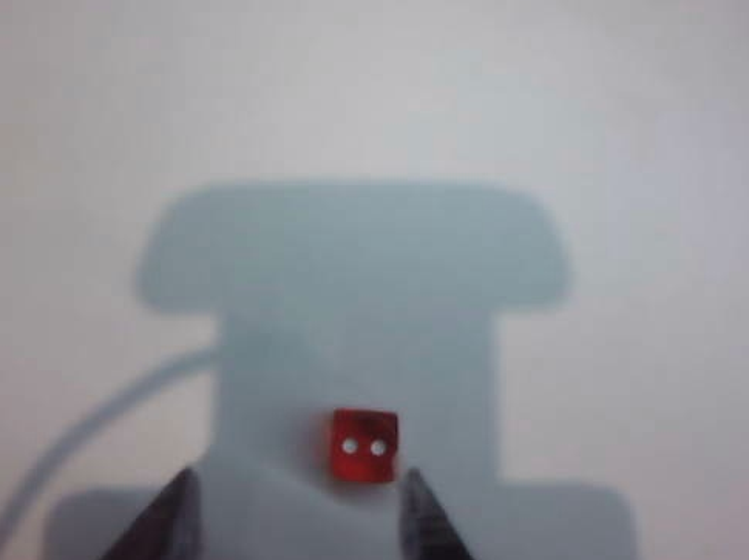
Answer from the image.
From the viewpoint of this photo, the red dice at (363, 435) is 13cm away.
